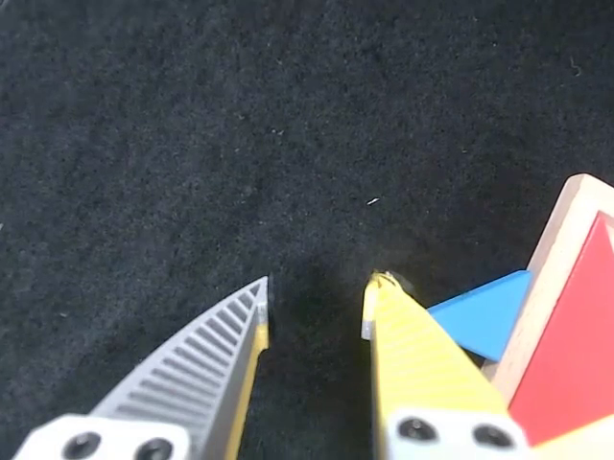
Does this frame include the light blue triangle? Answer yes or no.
yes

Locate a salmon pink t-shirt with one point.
I don't see any salmon pink t-shirt in this image.

